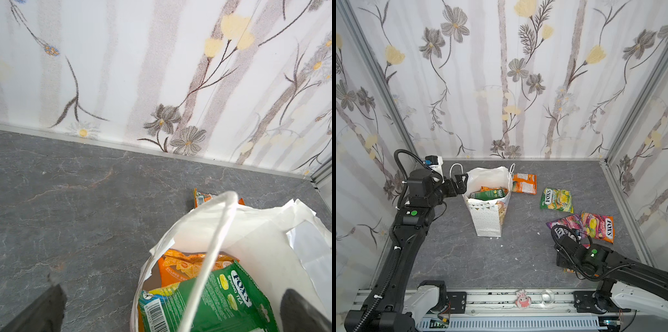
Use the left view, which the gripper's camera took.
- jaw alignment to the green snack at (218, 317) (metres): right 0.052; down 0.149
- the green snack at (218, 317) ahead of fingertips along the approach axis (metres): 0.083
